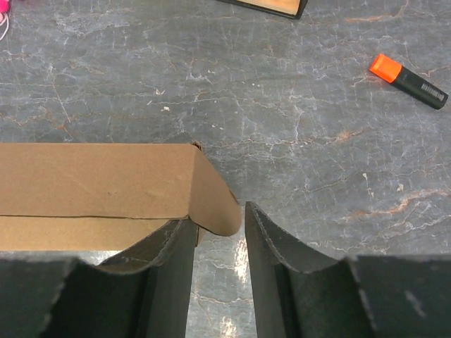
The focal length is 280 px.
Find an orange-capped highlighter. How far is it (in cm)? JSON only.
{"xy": [384, 67], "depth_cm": 35.4}
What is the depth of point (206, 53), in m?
0.365
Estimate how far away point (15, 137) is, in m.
0.340
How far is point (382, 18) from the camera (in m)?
0.382
